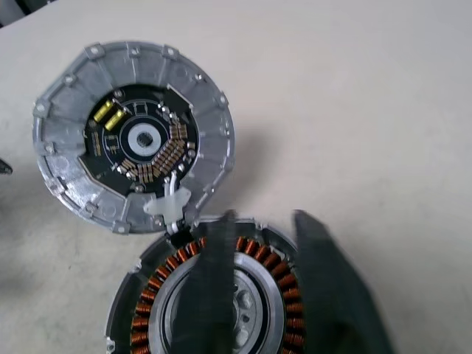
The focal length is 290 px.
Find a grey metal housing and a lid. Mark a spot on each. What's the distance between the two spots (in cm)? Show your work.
Grey metal housing: pixel (107, 66), depth ≈ 11.2 cm
Lid: pixel (133, 133), depth ≈ 12.1 cm
Gap across the image ≈ 2.6 cm
Depth gap = 12.1 - 11.2 = 0.9 cm
Straight-line distance = sqrt(gap across the image^2 + depth gap^2) = sqrt(2.6^2 + 0.9^2) = 2.8 cm
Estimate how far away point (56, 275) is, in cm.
15.6
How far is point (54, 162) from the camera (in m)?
0.110
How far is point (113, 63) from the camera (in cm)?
11.3
